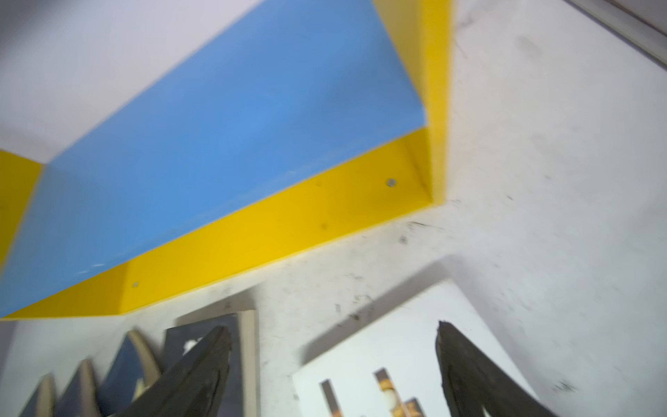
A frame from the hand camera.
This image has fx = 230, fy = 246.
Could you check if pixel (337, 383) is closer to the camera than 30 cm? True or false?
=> True
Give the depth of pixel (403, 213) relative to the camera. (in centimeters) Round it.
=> Approx. 24 cm
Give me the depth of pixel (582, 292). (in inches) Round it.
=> Approx. 7 in
